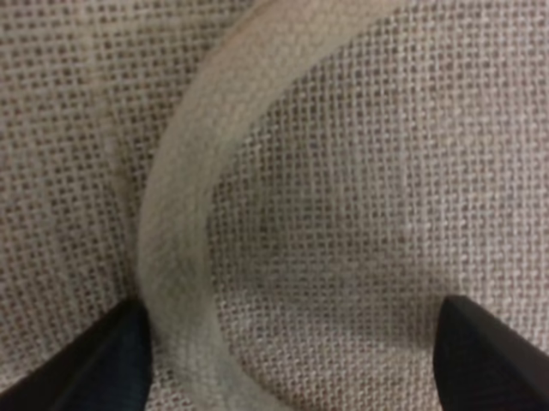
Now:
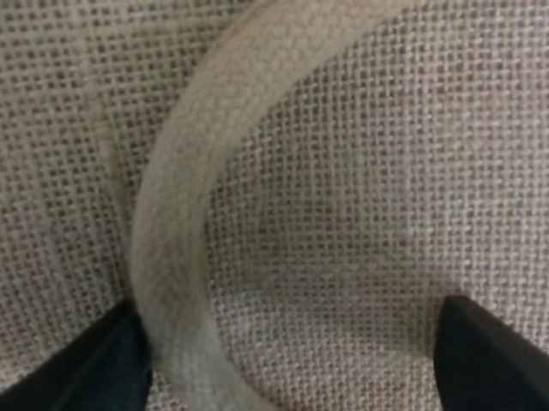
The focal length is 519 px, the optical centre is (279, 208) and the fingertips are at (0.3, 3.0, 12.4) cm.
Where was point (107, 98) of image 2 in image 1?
[112, 95]
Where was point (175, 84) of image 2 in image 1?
[178, 80]
